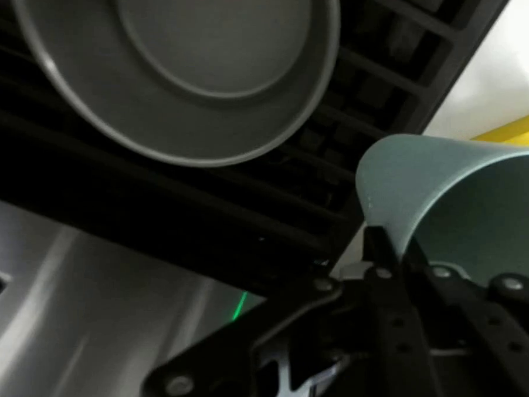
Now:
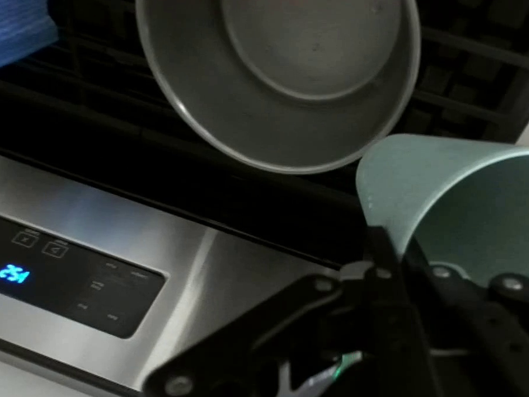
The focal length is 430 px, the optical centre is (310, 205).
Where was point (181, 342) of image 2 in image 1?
[17, 360]
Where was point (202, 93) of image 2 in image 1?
[84, 63]
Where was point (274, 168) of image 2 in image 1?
[164, 158]
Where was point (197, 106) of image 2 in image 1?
[75, 76]
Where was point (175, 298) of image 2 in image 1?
[15, 308]
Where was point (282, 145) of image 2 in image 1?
[174, 136]
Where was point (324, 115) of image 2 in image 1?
[222, 113]
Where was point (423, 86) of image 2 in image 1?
[320, 102]
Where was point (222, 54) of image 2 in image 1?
[112, 28]
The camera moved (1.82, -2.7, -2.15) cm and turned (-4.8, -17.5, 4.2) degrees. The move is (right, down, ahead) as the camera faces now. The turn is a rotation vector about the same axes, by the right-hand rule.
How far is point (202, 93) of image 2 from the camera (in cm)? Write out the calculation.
In image 1: (84, 63)
Lens distortion: small
Corrected for the turn = (84, 63) rotated by (4.8, 17.5, -4.2) degrees = (219, 50)
Parallax in y = 50 - 93 = -43 px
Pixels from centre = 50 - 205 = -155 px
Depth = (focal length * move down - pixels from centre * move ahead) / parallax = (430 * (-2.7) - (-155) * (-2.15)) / (-43) = (-1161 - 333.25) / (-43) = -1494.25 / (-43) = 34.8 cm
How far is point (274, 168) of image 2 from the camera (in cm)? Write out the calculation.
In image 1: (164, 158)
Lens distortion: small
Corrected for the turn = (164, 158) rotated by (4.8, 17.5, -4.2) degrees = (296, 130)
Parallax in y = 130 - 168 = -38 px
Pixels from centre = 130 - 205 = -75 px
Depth = (focal length * move down - pixels from centre * move ahead) / parallax = (430 * (-2.7) - (-75) * (-2.15)) / (-38) = (-1161 - 161.25) / (-38) = -1322.25 / (-38) = 34.8 cm
